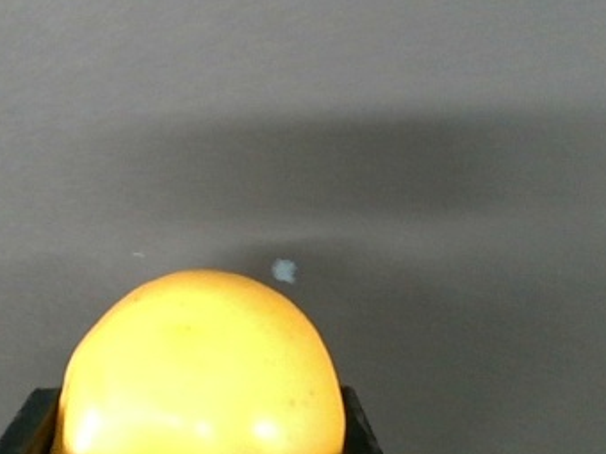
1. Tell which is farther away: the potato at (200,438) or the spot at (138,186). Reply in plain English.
Given the potato at (200,438) and the spot at (138,186), the farther one from the lens is the spot at (138,186).
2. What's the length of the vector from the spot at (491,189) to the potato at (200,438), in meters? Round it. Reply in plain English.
Between the spot at (491,189) and the potato at (200,438), the distance is 0.12 m.
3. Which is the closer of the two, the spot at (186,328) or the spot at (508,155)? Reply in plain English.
In the comparison between the spot at (186,328) and the spot at (508,155), the closer to the camera is the spot at (186,328).
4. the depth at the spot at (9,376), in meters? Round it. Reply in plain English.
The scene depth at the spot at (9,376) is 0.20 m.
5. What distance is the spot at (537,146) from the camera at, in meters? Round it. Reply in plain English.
Relative to the camera, the spot at (537,146) sits at a depth of 0.20 m.
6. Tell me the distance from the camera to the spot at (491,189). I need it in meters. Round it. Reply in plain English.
The spot at (491,189) is at a depth of 0.20 m.
